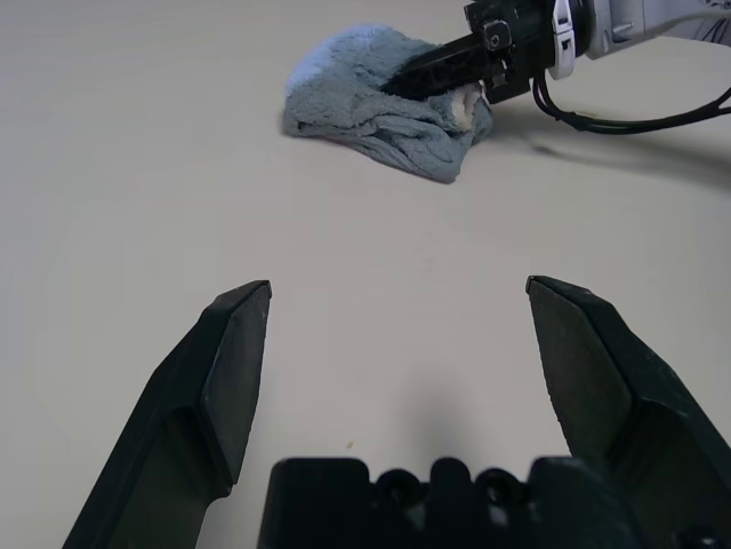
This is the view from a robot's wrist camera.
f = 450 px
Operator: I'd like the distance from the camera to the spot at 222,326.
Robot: 9.0 cm
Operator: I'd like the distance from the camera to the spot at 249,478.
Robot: 14.9 cm
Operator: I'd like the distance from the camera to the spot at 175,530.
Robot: 7.3 cm
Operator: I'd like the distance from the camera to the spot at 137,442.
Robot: 6.8 cm
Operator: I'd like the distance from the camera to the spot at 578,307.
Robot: 9.4 cm
